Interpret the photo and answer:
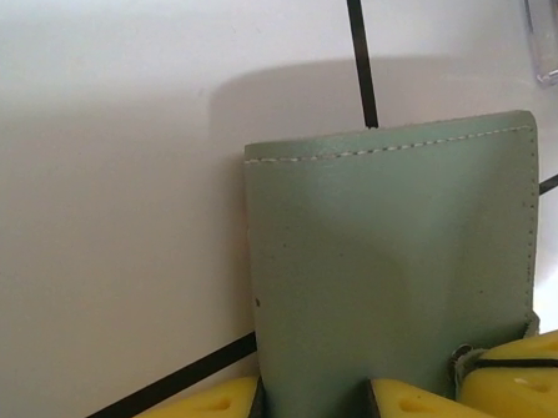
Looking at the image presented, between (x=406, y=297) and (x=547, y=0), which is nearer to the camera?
(x=406, y=297)

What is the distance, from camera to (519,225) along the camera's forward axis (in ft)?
0.336

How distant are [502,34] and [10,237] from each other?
0.126m

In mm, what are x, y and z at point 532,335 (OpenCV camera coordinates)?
(58, 29, 108)

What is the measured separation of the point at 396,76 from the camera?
0.109 m

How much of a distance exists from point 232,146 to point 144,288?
0.092 feet

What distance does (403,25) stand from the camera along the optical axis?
0.109 metres

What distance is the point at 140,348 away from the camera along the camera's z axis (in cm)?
8.1

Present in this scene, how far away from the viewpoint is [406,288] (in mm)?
90

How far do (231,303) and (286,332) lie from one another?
0.013 metres

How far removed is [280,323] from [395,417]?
2.3cm

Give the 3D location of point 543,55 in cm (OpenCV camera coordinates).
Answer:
(7.9, -4.6, 14.3)

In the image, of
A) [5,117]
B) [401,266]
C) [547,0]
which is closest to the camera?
[5,117]

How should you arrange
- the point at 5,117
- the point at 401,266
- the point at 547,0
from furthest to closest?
the point at 547,0 > the point at 401,266 > the point at 5,117

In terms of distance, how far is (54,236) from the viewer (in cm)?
7.2

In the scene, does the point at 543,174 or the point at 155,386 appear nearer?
the point at 155,386

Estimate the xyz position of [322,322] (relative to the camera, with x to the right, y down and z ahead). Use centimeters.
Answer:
(0.7, 1.9, 8.3)

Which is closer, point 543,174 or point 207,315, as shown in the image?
point 207,315

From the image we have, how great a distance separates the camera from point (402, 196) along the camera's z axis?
86 millimetres

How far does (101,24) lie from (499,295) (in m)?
0.091

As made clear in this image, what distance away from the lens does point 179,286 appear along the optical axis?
0.274 ft

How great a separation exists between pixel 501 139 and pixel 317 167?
0.140ft

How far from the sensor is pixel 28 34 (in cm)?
6.8
